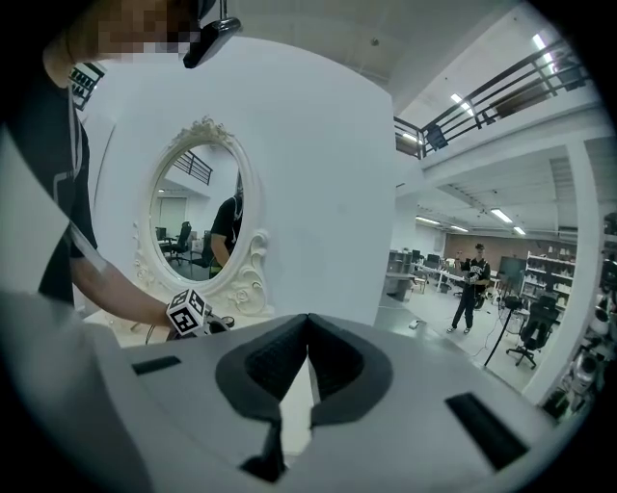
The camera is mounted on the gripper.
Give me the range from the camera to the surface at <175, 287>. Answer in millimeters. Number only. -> 459
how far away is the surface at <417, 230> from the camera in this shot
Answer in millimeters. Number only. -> 3956
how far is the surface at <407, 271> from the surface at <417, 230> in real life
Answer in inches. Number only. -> 60
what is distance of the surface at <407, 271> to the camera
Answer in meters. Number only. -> 3.39
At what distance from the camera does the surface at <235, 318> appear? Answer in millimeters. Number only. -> 482
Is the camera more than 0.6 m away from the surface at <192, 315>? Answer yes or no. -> No.
